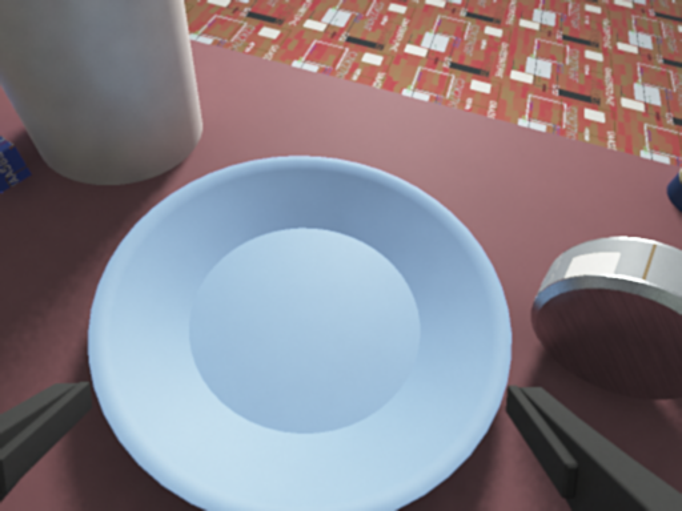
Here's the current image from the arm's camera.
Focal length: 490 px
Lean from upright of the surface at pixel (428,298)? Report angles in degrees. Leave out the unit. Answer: 62
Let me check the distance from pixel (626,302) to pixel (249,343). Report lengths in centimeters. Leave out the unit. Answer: 18.2
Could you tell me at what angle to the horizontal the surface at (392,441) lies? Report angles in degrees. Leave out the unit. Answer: 28
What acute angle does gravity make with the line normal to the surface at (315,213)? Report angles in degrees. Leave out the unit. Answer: 28
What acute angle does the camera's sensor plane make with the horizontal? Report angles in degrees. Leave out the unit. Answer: 36
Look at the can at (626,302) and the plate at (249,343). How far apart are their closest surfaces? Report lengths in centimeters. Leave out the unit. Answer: 1.1
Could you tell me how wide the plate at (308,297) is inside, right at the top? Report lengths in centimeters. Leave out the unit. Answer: 20.5
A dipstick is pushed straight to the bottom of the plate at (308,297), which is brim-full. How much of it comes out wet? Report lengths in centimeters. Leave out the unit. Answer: 2.1
